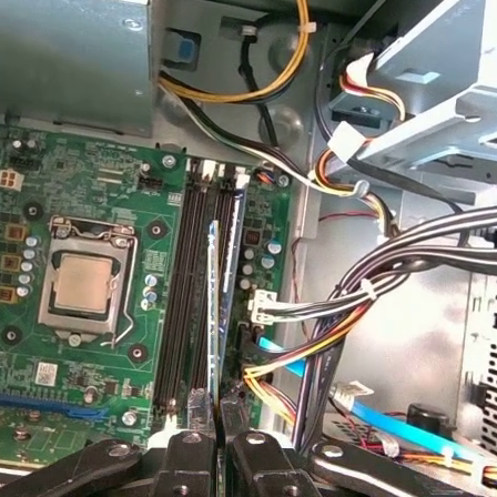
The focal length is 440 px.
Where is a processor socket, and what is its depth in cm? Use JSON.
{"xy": [87, 275], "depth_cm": 26.2}
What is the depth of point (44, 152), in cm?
27.1
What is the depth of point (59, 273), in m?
0.26
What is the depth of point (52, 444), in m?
0.21
